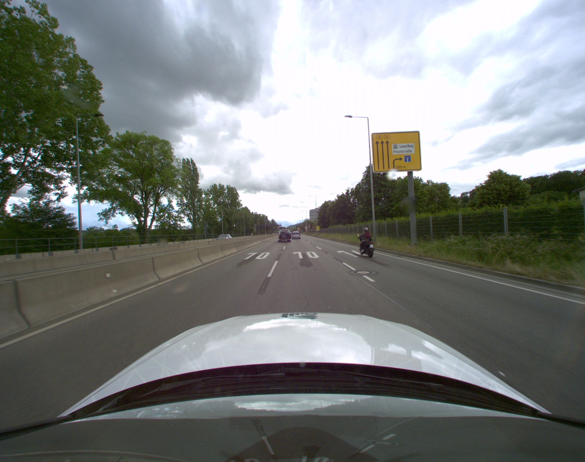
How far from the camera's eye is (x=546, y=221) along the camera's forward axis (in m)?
8.60

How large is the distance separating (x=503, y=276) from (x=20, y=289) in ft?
36.4

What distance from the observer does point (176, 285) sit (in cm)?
643

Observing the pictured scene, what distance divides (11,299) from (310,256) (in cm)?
1124

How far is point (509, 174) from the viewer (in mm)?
34554

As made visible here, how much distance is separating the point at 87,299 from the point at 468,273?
10269 millimetres

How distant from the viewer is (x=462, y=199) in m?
39.2

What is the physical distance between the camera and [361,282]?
6.49 metres

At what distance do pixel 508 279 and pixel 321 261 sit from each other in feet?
22.1

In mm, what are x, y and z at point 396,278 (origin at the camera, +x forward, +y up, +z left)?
(6841, -1496, -3125)

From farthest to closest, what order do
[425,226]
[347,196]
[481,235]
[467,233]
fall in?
[347,196]
[425,226]
[467,233]
[481,235]

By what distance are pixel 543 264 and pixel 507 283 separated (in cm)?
141

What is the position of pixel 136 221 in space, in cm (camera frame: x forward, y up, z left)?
(3135, 111, 2291)

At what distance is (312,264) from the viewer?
32.6 feet

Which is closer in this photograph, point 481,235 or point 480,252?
point 480,252

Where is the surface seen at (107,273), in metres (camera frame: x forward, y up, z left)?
(5.43, -1.07, 4.67)

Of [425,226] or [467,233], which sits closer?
[467,233]

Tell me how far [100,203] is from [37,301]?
2984 cm

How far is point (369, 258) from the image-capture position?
37.4ft

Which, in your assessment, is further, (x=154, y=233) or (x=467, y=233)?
(x=154, y=233)

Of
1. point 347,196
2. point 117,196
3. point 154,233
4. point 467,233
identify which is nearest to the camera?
point 467,233

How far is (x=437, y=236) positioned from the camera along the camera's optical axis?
49.8 ft

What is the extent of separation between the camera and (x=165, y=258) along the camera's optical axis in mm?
7938
